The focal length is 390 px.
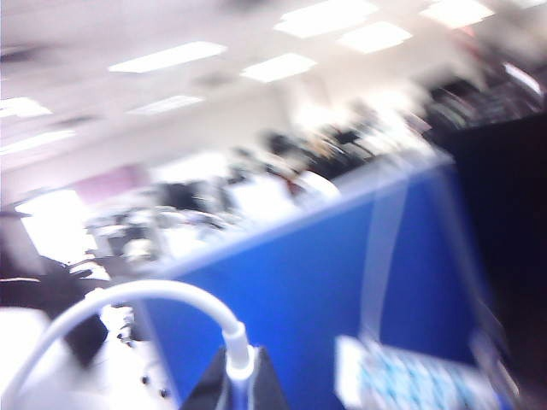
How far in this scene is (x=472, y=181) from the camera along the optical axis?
454mm

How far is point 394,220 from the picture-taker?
0.734 metres

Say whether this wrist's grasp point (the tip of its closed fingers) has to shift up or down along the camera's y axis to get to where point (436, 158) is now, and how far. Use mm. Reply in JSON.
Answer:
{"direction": "up", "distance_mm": 125}

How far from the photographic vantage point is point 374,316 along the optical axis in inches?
28.45

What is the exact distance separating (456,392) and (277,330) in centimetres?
32.1

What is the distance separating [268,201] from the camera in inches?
107.22

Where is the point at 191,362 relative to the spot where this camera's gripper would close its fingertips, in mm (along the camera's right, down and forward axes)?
(-131, 219, 534)

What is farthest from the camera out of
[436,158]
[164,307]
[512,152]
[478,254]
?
[436,158]

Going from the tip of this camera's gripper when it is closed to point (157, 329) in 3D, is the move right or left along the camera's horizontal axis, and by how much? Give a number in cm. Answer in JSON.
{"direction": "left", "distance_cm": 18.1}

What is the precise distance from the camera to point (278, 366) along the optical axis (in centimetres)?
67.0

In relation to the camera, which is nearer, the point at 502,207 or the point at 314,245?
the point at 502,207

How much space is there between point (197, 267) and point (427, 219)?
0.445m

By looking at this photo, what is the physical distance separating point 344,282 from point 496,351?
0.340 m

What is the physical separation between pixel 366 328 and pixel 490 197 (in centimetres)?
37.3

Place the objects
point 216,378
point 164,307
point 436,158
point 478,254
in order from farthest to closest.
point 436,158 → point 164,307 → point 478,254 → point 216,378

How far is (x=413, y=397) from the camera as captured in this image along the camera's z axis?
644mm

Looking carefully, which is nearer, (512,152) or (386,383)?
(512,152)

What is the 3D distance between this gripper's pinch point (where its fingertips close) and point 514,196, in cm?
40.6

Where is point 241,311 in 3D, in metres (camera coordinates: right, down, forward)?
(-0.062, 0.180, 0.651)

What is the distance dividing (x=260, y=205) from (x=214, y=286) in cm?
211.2

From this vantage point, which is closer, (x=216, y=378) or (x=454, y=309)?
(x=216, y=378)

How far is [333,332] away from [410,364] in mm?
140

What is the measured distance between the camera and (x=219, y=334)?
2.103 ft

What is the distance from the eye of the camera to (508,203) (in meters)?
0.421

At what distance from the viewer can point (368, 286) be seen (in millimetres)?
719

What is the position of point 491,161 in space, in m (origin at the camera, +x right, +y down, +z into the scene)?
(0.228, -0.046, 0.417)

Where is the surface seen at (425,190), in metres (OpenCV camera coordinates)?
(0.283, -0.025, 0.752)
